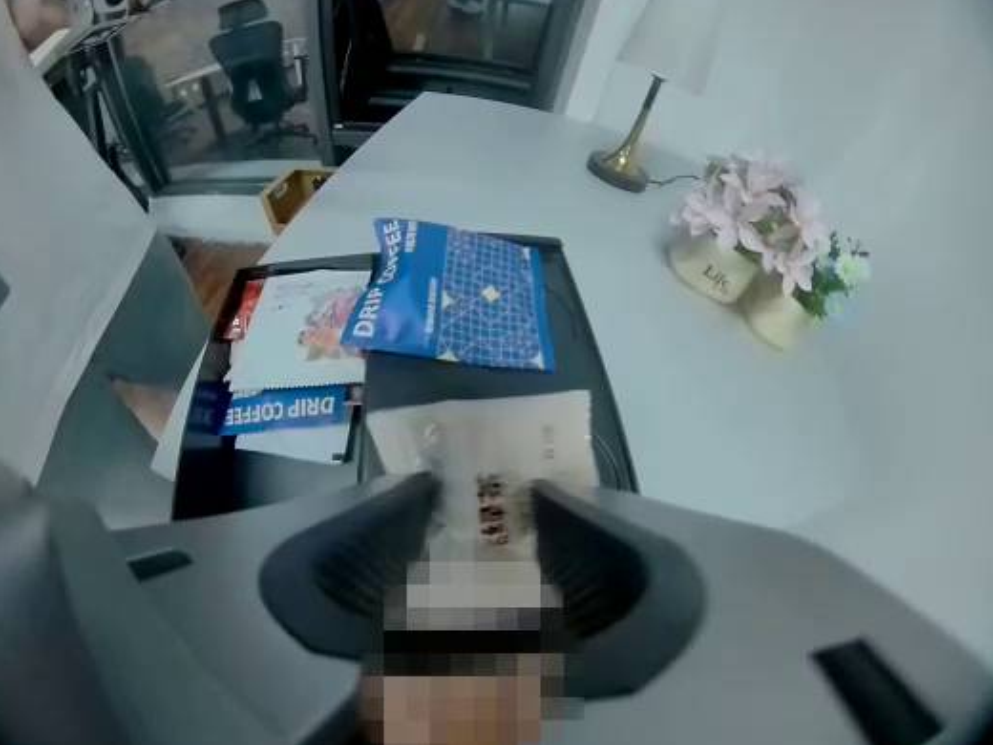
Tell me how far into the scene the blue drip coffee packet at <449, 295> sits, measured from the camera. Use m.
0.166 m
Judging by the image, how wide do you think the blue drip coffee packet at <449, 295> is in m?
0.109 m
